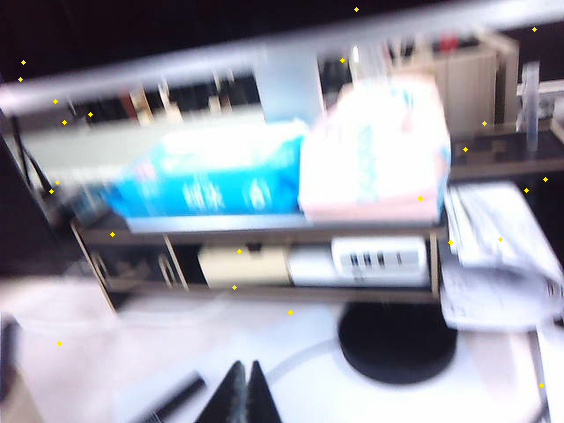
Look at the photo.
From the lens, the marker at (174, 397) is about 34.5 cm away.
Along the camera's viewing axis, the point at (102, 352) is 41.4 cm out.
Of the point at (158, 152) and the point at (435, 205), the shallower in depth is the point at (435, 205).
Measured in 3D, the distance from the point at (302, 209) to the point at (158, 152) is 20.3 cm.
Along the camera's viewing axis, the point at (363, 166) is 31.2 cm out.
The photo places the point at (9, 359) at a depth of 27.1 cm.
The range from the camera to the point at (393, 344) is 33.6 cm.
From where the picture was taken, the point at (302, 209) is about 32.4 cm away.
